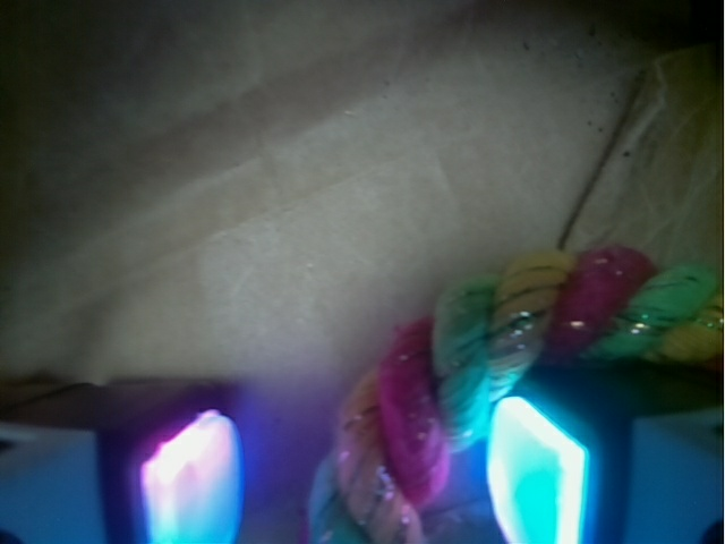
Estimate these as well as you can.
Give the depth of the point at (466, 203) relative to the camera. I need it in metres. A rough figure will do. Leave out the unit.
0.07

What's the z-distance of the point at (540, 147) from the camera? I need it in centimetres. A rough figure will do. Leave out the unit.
7

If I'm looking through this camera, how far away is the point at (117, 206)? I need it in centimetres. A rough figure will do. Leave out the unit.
7

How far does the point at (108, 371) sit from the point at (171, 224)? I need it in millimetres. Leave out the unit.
31

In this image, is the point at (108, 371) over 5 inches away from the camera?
no

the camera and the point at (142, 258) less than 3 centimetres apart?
no

